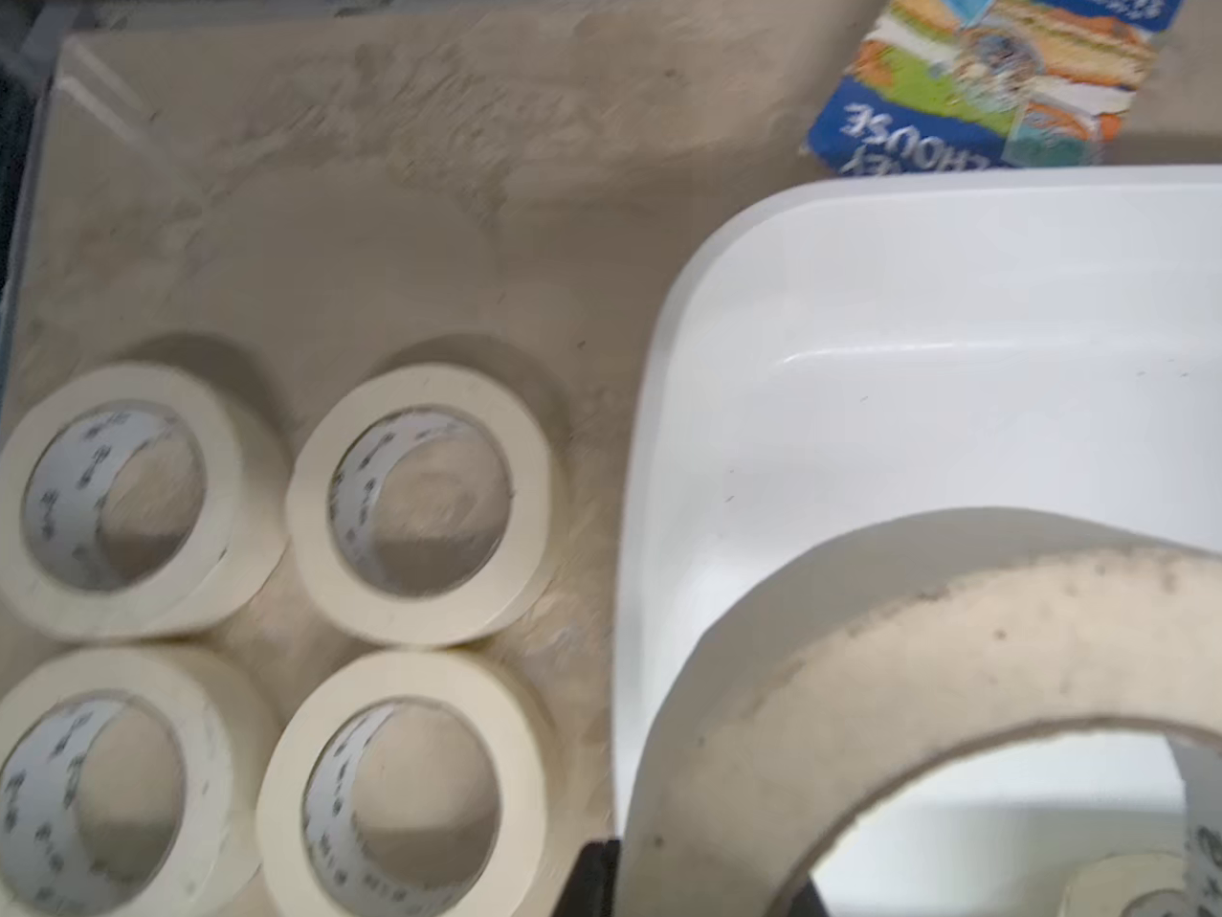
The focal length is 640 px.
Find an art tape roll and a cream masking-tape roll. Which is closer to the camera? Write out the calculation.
Art tape roll: pixel (55, 915), depth ≈ 25.1 cm
Cream masking-tape roll: pixel (426, 404), depth ≈ 28.2 cm
Depths: 25.1 < 28.2
Answer: art tape roll
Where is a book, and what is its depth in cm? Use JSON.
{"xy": [1006, 54], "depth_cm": 31.7}
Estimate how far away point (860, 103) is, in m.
0.308
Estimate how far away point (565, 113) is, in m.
0.349
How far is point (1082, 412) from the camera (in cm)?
30.5
